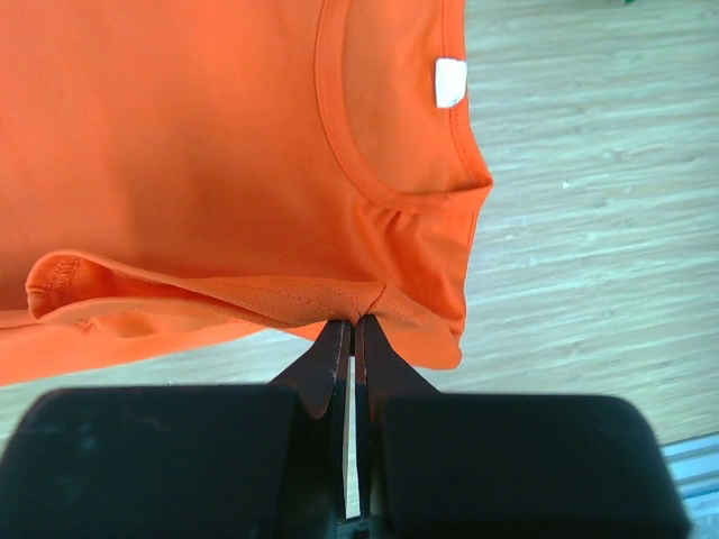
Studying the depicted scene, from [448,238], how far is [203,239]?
0.497 ft

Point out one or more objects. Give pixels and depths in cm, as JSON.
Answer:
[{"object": "white label", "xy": [449, 81], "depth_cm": 25.6}]

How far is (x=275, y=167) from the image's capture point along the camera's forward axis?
258mm

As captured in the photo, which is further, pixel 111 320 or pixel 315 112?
pixel 315 112

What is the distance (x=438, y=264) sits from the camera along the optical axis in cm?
28.1

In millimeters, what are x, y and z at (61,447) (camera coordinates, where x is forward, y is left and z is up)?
(32, 22, -13)

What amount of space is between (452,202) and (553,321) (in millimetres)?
128

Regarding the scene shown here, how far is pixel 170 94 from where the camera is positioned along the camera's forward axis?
0.239m

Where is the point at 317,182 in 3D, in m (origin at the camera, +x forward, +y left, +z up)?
(0.264, 0.026, 0.052)

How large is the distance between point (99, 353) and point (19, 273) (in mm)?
63

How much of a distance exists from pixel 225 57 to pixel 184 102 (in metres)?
0.033

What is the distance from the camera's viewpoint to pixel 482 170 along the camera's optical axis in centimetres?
27.5

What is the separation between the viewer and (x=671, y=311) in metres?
0.341

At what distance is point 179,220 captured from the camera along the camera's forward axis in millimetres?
259

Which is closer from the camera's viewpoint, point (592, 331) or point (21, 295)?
point (21, 295)

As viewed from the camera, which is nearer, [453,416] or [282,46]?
[453,416]

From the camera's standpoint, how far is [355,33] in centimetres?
24.4

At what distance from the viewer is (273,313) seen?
0.504 ft
